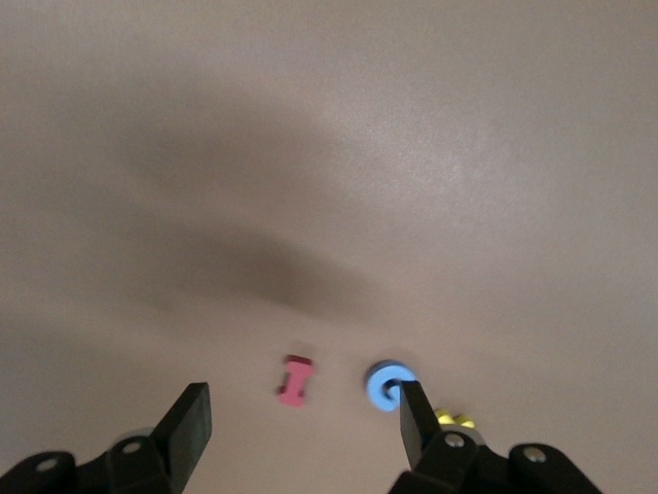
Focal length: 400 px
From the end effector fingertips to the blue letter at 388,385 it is 0.105 metres.
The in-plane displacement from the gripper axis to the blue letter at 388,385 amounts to 0.048 metres to the right and 0.038 metres down.
